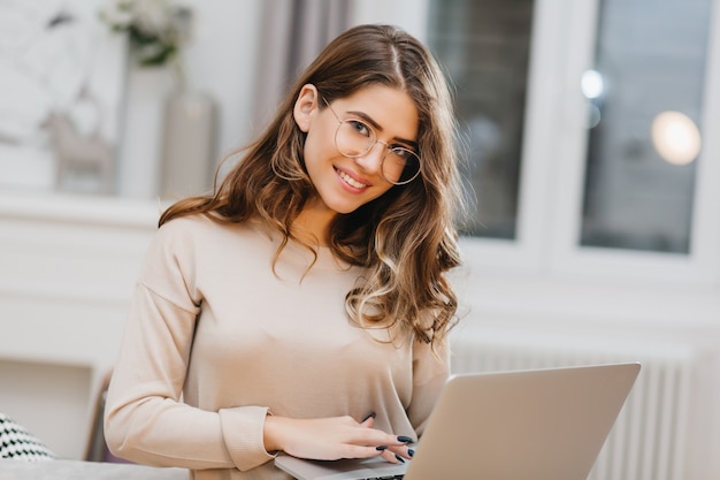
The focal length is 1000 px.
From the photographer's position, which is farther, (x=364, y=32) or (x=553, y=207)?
(x=553, y=207)

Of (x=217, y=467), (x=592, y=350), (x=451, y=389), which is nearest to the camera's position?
(x=451, y=389)

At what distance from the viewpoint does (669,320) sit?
3.35 meters

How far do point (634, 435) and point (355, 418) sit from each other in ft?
6.07

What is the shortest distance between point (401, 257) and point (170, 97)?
1.89 metres

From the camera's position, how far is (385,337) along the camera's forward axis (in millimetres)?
1721

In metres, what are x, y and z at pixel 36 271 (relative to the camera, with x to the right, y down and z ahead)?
(-1.06, 0.10, 3.28)

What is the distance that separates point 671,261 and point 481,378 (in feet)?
8.23

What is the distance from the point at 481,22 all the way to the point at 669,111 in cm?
75

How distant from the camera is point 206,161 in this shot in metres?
3.42

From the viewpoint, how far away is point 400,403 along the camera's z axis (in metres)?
1.78

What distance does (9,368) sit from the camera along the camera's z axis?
3477 millimetres

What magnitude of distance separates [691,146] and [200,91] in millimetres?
1751

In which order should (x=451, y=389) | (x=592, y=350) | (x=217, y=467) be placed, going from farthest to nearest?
1. (x=592, y=350)
2. (x=217, y=467)
3. (x=451, y=389)

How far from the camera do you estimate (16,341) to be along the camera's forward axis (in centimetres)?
328

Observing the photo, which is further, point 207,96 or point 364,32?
point 207,96

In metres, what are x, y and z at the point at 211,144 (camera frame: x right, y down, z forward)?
(-0.51, -0.33, 3.43)

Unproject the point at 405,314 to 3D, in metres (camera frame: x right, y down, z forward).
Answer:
(0.08, 0.13, 1.75)

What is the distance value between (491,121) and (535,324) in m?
0.76

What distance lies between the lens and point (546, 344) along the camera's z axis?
10.9ft

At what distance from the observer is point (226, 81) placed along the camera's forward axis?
11.6 ft

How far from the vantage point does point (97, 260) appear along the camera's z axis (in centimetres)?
328
